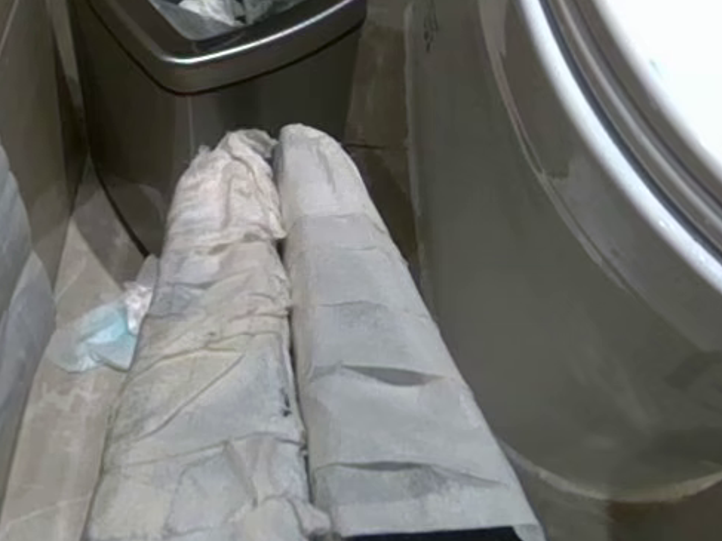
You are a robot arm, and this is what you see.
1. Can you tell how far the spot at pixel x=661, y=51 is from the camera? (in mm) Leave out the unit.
433
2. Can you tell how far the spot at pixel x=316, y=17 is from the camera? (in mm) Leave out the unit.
661
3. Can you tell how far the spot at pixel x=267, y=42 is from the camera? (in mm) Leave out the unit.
646
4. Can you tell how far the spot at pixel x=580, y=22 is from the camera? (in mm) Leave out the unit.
463
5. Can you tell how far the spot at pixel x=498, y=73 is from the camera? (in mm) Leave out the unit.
528
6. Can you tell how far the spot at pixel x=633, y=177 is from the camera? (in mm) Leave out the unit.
443
